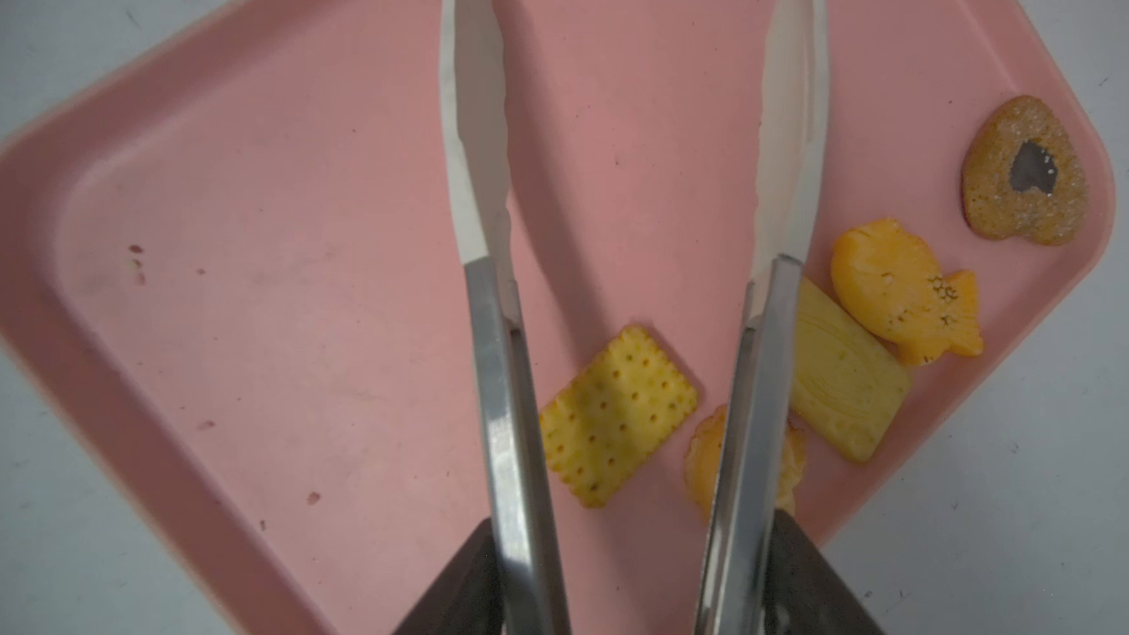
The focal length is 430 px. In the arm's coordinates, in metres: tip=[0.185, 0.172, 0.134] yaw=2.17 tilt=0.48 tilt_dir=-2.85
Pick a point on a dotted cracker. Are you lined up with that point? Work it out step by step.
Dotted cracker: pixel (615, 413)
Where the gripper would land: (579, 432)
Offset right in the picture ≈ 0.014 m
Offset up in the picture ≈ 0.006 m
Picture right, in the arm's axes = (cos(yaw), sin(yaw)) = (cos(2.17), sin(2.17)) = (-0.564, 0.826)
Picture up, in the arm's axes = (-sin(yaw), cos(yaw)) = (-0.826, -0.564)
Move = offset right × picture right + offset up × picture up = 0.014 × (-0.564, 0.826) + 0.006 × (-0.826, -0.564) = (-0.013, 0.008) m
Target = tip + move = (0.185, 0.172) + (-0.013, 0.008) = (0.172, 0.180) m
Distance to move = √((-0.013)² + 0.008²) = 0.015 m
Lined up (within 0.02 m)? 0.015 < 0.02, so yes
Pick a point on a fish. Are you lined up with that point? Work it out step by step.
Fish: pixel (902, 287)
Where the gripper would land: (579, 432)
Offset right in the picture ≈ 0.133 m
Offset up in the picture ≈ 0.053 m
Picture right, in the arm's axes = (cos(yaw), sin(yaw)) = (cos(2.17), sin(2.17)) = (-0.564, 0.826)
Picture up, in the arm's axes = (-sin(yaw), cos(yaw)) = (-0.826, -0.564)
Move = offset right × picture right + offset up × picture up = 0.133 × (-0.564, 0.826) + 0.053 × (-0.826, -0.564) = (-0.119, 0.080) m
Target = tip + move = (0.185, 0.172) + (-0.119, 0.080) = (0.066, 0.252) m
Distance to move = √((-0.119)² + 0.080²) = 0.143 m
Lined up (within 0.02 m)? 0.143 ≥ 0.02, so no
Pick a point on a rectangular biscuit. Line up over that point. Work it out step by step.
Rectangular biscuit: pixel (841, 380)
Where the gripper would land: (579, 432)
Offset right in the picture ≈ 0.105 m
Offset up in the picture ≈ 0.018 m
Picture right, in the arm's axes = (cos(yaw), sin(yaw)) = (cos(2.17), sin(2.17)) = (-0.564, 0.826)
Picture up, in the arm's axes = (-sin(yaw), cos(yaw)) = (-0.826, -0.564)
Move = offset right × picture right + offset up × picture up = 0.105 × (-0.564, 0.826) + 0.018 × (-0.826, -0.564) = (-0.074, 0.077) m
Target = tip + move = (0.185, 0.172) + (-0.074, 0.077) = (0.111, 0.249) m
Distance to move = √((-0.074)² + 0.077²) = 0.107 m
Lined up before the move (within 0.02 m)? 0.107 ≥ 0.02, so no
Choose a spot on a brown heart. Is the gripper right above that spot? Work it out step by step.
Brown heart: pixel (1023, 171)
Where the gripper would land: (579, 432)
Offset right in the picture ≈ 0.214 m
Offset up in the picture ≈ 0.106 m
Picture right, in the arm's axes = (cos(yaw), sin(yaw)) = (cos(2.17), sin(2.17)) = (-0.564, 0.826)
Picture up, in the arm's axes = (-sin(yaw), cos(yaw)) = (-0.826, -0.564)
Move = offset right × picture right + offset up × picture up = 0.214 × (-0.564, 0.826) + 0.106 × (-0.826, -0.564) = (-0.208, 0.117) m
Target = tip + move = (0.185, 0.172) + (-0.208, 0.117) = (-0.023, 0.289) m
Distance to move = √((-0.208)² + 0.117²) = 0.239 m
Lined up (within 0.02 m)? 0.239 ≥ 0.02, so no
